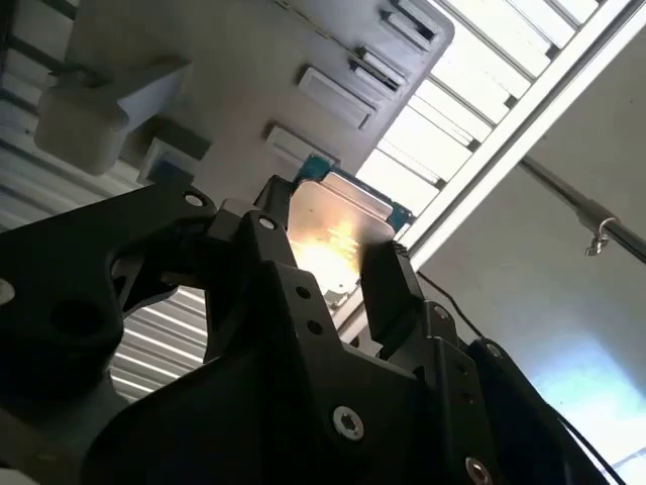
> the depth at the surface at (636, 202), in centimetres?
I'd say 129.0 centimetres.
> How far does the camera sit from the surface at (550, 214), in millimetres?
1298 millimetres or so.
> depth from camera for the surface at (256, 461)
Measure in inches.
The depth is 2.4 inches.
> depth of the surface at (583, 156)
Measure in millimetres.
About 1202 millimetres.
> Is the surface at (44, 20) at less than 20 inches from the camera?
Yep.
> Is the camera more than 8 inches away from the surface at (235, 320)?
Nope.
